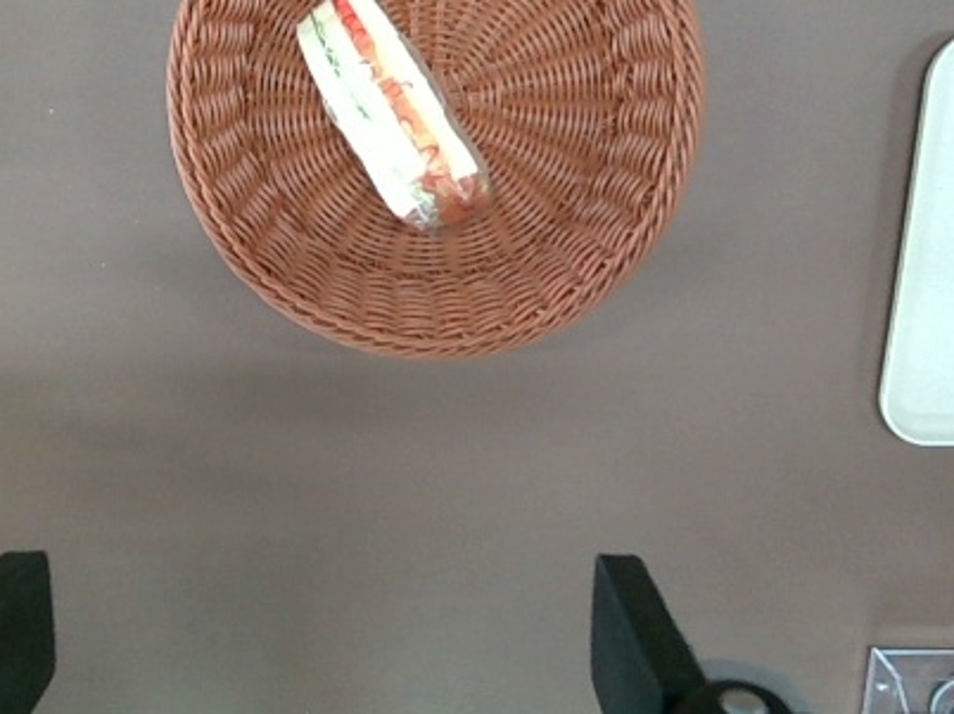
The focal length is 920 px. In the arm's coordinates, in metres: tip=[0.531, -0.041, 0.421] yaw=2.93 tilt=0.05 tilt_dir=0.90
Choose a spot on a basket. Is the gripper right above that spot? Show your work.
Basket: pixel (582, 202)
Going straight down, the gripper lands at: (390, 216)
Offset right in the picture ~ 0.117 m
Offset up in the picture ~ 0.009 m
Picture right, in the arm's axes = (cos(yaw), sin(yaw)) = (cos(2.93), sin(2.93)) = (-0.978, 0.210)
Picture up, in the arm's axes = (-sin(yaw), cos(yaw)) = (-0.210, -0.978)
Move = offset right * picture right + offset up * picture up = 0.117 * (-0.978, 0.210) + 0.009 * (-0.210, -0.978) = (-0.116, 0.016) m
New position = tip + move = (0.531, -0.041) + (-0.116, 0.016) = (0.415, -0.025) m
Distance to move = sqrt((-0.116)**2 + 0.016**2) = 0.117 m
Lined up (within 0.02 m)? 0.117 >= 0.02, so no
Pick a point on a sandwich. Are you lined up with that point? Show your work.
Sandwich: pixel (392, 103)
Going straight down, the gripper lands at: (390, 216)
Offset right in the picture ~ 0.005 m
Offset up in the picture ~ 0.072 m
Picture right, in the arm's axes = (cos(yaw), sin(yaw)) = (cos(2.93), sin(2.93)) = (-0.978, 0.210)
Picture up, in the arm's axes = (-sin(yaw), cos(yaw)) = (-0.210, -0.978)
Move = offset right * picture right + offset up * picture up = 0.005 * (-0.978, 0.210) + 0.072 * (-0.210, -0.978) = (-0.020, -0.069) m
New position = tip + move = (0.531, -0.041) + (-0.020, -0.069) = (0.511, -0.110) m
Distance to move = sqrt((-0.020)**2 + (-0.069)**2) = 0.072 m
Lined up (within 0.02 m)? 0.072 >= 0.02, so no
